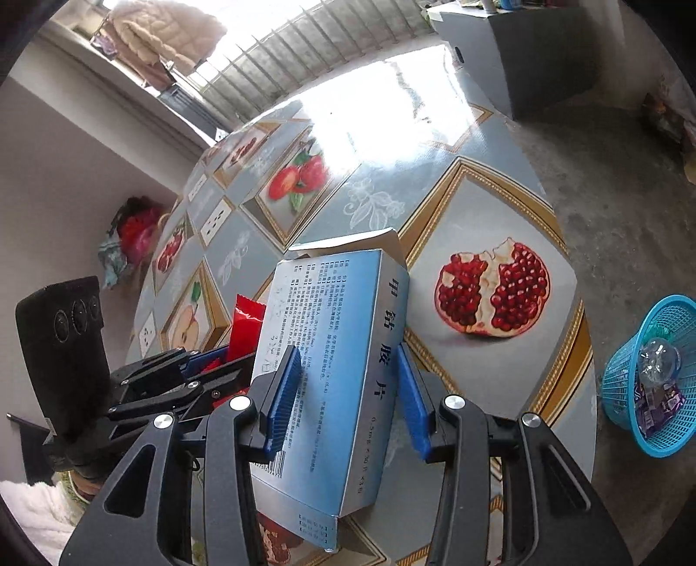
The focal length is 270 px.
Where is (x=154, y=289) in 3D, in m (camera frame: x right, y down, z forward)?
(-0.313, 0.003, 0.356)

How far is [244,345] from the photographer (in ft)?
0.517

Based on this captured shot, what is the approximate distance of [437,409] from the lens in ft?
0.246

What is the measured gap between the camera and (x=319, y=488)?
0.295 ft

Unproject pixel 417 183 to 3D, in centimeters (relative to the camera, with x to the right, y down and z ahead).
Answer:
(4.7, -6.9, 16.4)

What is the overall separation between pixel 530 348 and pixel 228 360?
17.0 centimetres

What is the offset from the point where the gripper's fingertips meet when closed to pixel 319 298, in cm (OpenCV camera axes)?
(-1.4, -3.1, 0.1)

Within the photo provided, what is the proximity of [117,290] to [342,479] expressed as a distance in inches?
63.42

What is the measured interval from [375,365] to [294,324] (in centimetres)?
4.7

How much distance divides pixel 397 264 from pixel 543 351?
0.084 metres

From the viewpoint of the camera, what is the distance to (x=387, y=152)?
0.190 metres

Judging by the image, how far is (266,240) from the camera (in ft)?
0.746

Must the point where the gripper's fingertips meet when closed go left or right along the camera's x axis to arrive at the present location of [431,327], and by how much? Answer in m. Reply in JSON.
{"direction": "right", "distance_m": 0.041}

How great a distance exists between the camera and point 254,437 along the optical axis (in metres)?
0.065

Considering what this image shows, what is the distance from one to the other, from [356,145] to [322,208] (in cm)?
7.2

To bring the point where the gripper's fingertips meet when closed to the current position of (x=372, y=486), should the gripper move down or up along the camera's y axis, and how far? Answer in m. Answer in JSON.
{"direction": "down", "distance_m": 0.058}

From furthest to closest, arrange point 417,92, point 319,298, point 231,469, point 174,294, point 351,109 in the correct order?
point 174,294, point 351,109, point 417,92, point 319,298, point 231,469

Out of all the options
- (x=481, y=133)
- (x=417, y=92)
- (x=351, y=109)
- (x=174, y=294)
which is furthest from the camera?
(x=174, y=294)

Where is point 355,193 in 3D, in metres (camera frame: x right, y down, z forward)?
(0.007, -0.070, 0.190)

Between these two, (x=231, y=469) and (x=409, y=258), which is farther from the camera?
(x=409, y=258)

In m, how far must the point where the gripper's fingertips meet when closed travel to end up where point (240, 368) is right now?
0.063

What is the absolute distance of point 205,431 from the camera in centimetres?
6.6

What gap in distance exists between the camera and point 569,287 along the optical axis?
9.6cm

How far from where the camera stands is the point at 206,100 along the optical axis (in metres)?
1.830

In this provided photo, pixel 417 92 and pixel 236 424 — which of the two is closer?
pixel 236 424

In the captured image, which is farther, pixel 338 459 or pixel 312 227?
pixel 312 227

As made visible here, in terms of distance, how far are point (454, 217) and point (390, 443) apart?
0.126 m
